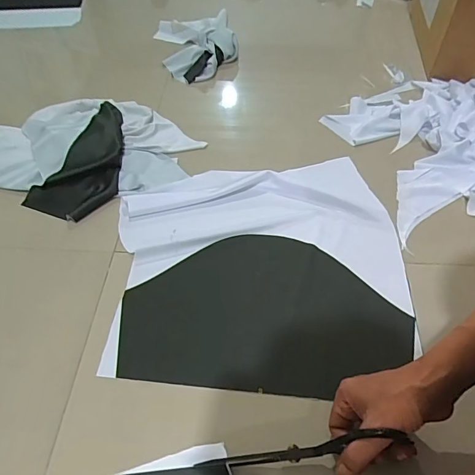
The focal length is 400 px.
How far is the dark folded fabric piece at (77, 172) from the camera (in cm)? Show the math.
Opposite edges: (119, 110), (36, 210)
Real span ≈ 23.5 cm
Apparent span = sqrt((119 - 36)^2 + (210 - 110)^2) = 130 px
Distance = focal length * real span / apparent span = 400 * 23.5 / 130 = 72.3 cm
